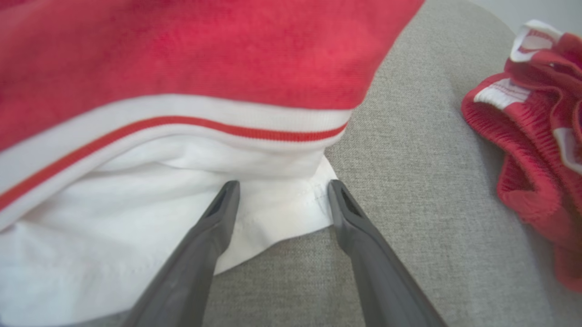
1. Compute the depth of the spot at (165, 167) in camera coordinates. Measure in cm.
It's 9.2 centimetres away.
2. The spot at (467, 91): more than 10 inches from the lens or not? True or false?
False.
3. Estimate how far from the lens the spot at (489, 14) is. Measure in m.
The camera is 0.261 metres from the spot at (489, 14).
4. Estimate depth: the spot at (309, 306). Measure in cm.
That's 8.8 centimetres.
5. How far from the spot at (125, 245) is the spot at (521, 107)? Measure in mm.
The distance is about 194 millimetres.
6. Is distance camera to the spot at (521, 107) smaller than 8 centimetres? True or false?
False.
